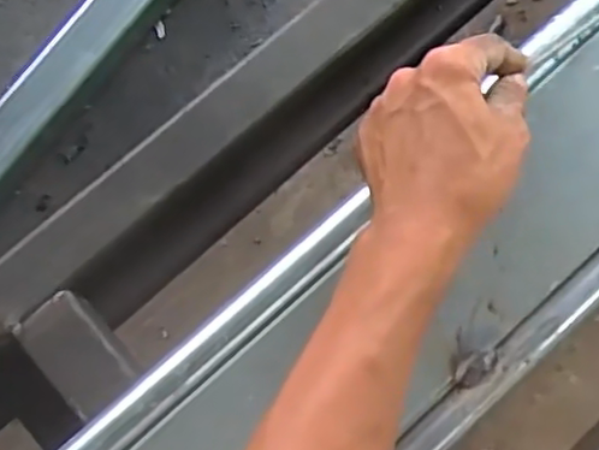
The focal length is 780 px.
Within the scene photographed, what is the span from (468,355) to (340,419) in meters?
0.128

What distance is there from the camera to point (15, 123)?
1.907 ft

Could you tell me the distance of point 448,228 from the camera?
1.179ft

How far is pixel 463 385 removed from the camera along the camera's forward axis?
42.8 cm

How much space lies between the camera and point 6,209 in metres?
0.607

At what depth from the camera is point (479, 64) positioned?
1.255ft

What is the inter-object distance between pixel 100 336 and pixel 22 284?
55 millimetres

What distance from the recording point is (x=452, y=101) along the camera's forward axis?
1.213 ft

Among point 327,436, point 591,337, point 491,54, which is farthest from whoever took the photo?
point 591,337

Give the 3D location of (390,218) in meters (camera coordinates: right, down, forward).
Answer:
(0.044, -0.003, 0.374)

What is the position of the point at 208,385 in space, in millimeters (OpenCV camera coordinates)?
(-49, 87, 431)

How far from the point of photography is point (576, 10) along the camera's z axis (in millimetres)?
463

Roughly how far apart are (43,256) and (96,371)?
2.90 inches

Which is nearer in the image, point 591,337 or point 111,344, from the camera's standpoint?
point 111,344

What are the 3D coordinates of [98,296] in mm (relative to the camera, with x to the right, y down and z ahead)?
(-126, 44, 489)

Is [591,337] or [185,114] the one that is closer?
[185,114]

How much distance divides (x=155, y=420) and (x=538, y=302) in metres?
0.219

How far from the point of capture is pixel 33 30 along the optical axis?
24.70 inches

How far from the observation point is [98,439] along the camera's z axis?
0.422 m

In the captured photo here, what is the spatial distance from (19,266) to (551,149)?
0.316 meters

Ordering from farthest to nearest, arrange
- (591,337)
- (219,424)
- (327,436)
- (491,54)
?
(591,337) → (219,424) → (491,54) → (327,436)

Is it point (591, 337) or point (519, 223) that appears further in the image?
point (591, 337)

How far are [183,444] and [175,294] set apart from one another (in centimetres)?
17.5
